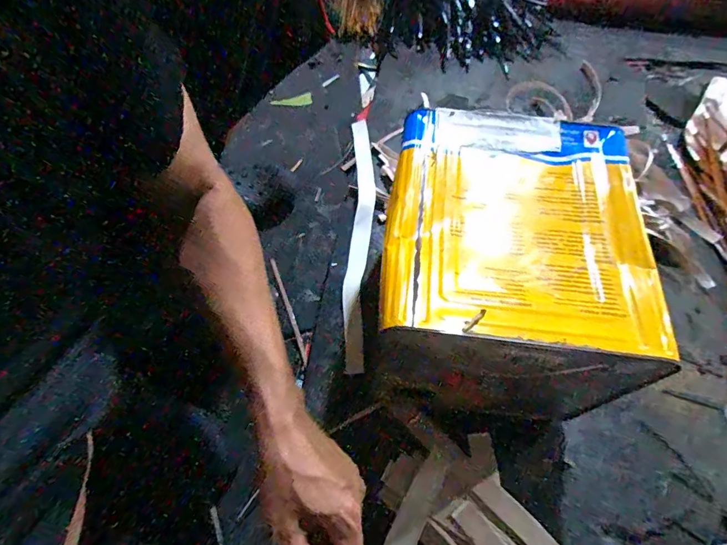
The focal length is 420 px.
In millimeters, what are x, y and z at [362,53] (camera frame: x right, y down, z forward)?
(-1, -465, 900)

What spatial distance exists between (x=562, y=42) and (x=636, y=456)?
29.95 inches

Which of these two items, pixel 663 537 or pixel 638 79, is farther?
pixel 638 79

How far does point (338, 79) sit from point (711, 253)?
2.323 feet

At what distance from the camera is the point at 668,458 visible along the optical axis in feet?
1.689

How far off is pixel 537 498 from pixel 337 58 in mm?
817

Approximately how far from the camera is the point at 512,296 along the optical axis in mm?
352

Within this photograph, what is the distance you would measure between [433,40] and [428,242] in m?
0.680

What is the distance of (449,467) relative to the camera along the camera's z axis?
494 millimetres

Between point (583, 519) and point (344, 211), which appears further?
point (344, 211)

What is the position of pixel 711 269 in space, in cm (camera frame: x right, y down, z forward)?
(53.5, -0.4, 65.3)

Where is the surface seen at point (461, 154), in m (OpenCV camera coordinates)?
(0.100, -0.121, 0.432)

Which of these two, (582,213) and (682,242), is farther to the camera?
(682,242)

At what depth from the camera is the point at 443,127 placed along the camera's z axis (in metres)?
0.442

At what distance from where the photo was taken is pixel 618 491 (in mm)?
486

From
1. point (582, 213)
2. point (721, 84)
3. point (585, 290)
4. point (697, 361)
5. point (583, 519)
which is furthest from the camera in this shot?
point (721, 84)

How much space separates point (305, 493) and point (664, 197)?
696mm

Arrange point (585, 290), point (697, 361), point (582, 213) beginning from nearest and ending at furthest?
point (585, 290) < point (582, 213) < point (697, 361)

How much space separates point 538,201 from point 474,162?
0.073 meters

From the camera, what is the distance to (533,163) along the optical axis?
16.80 inches

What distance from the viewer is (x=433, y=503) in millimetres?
468

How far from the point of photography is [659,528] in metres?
0.483

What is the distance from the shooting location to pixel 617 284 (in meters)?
0.357
